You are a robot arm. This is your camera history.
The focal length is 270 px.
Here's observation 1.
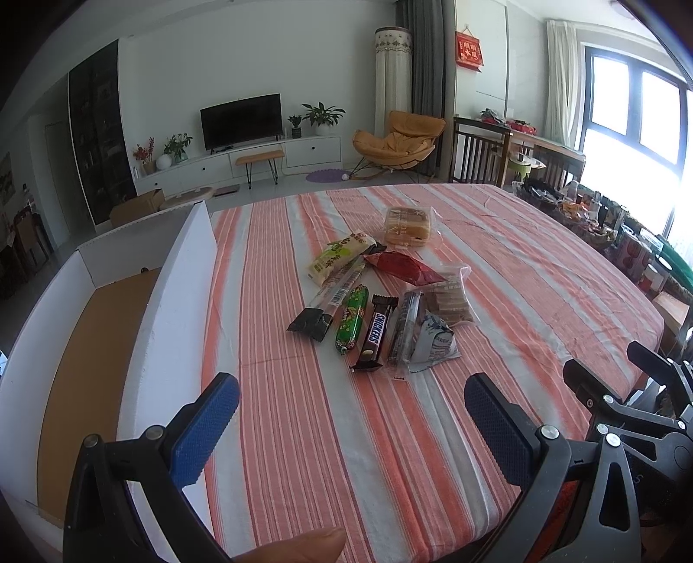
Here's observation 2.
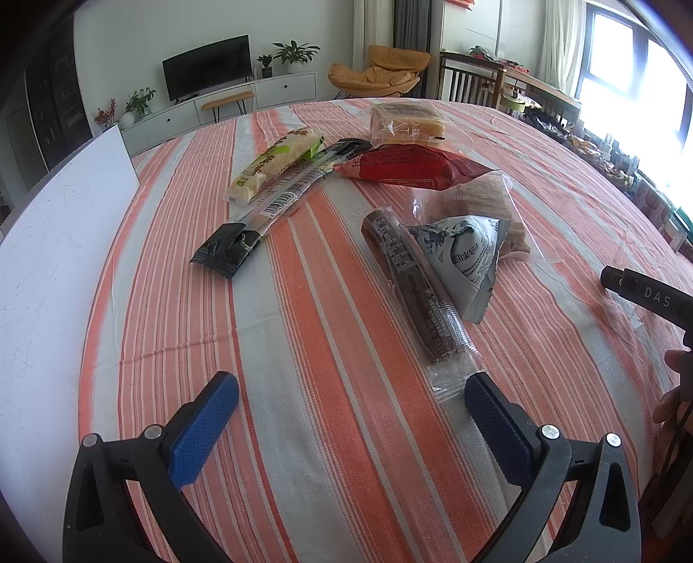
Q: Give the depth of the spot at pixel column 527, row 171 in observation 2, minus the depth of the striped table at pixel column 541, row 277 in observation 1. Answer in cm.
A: -10.3
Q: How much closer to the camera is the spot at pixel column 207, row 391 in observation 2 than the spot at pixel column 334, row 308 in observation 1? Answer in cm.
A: 21.7
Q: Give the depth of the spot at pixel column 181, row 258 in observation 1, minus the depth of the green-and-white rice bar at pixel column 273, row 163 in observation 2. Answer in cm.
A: 6.1
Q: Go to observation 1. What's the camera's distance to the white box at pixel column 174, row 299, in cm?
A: 21.5
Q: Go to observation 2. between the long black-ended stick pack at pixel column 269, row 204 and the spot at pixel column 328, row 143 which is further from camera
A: spot at pixel column 328, row 143
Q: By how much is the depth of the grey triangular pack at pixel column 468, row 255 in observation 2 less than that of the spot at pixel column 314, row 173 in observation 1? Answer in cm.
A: 244.8
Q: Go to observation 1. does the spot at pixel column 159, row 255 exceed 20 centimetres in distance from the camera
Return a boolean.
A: True
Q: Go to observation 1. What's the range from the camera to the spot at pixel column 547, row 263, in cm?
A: 40.1
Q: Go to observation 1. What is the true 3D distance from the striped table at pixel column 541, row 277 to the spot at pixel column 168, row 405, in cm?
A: 52.0
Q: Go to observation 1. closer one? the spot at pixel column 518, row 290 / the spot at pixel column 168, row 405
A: spot at pixel column 168, row 405
